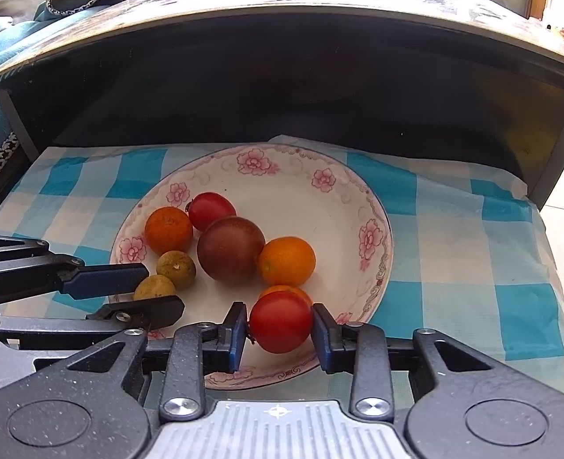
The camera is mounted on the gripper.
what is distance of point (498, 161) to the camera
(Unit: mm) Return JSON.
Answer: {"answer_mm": 244}
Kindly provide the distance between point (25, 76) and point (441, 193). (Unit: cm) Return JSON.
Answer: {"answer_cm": 43.8}
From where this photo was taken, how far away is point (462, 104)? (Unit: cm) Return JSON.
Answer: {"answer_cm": 21.4}
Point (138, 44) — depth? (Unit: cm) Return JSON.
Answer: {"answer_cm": 21.8}
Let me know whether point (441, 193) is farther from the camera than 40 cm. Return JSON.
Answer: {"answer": false}
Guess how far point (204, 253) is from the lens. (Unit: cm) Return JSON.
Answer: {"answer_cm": 19.4}
